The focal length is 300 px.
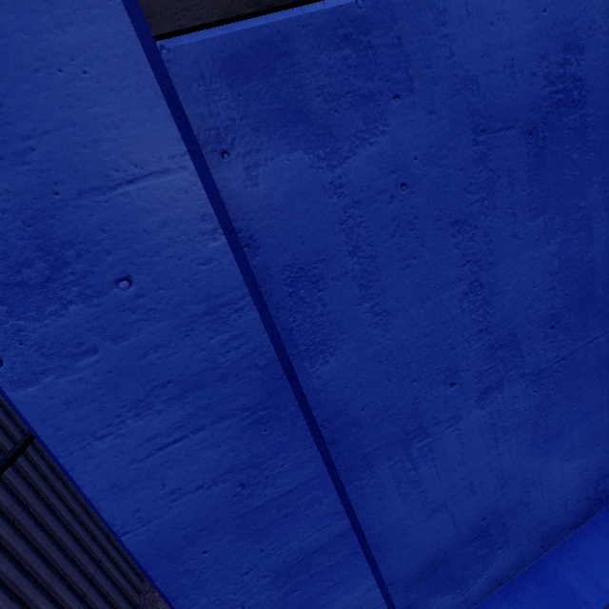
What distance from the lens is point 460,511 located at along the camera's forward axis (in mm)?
2656

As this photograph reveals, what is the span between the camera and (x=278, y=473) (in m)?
1.44

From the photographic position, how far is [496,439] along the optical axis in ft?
8.54

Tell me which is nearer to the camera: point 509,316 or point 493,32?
point 493,32

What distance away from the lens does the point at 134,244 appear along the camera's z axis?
1075mm

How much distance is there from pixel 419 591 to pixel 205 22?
4339 mm

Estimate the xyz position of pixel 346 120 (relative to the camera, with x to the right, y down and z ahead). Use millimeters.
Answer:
(236, -1026, 1696)

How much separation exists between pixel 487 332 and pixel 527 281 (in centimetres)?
51

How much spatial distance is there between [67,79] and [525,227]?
2.68m

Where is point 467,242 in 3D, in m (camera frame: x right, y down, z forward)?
(1.13, -0.43, 2.10)

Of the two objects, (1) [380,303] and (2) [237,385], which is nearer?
(2) [237,385]

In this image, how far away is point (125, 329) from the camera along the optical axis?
112 centimetres

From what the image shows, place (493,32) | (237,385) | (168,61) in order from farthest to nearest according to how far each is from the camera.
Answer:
(493,32)
(168,61)
(237,385)

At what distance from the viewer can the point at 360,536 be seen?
1709mm

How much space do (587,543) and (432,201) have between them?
3.96m

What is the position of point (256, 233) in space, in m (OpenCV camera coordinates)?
(-0.26, -0.39, 1.68)

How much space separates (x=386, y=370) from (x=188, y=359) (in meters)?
1.40

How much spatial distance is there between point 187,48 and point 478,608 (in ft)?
16.4

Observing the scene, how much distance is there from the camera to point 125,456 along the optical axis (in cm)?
121

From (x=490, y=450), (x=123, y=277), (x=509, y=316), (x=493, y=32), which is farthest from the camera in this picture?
(x=490, y=450)

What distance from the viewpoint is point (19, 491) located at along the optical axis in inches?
130

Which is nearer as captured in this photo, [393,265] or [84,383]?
[84,383]

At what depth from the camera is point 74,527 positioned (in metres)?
3.76
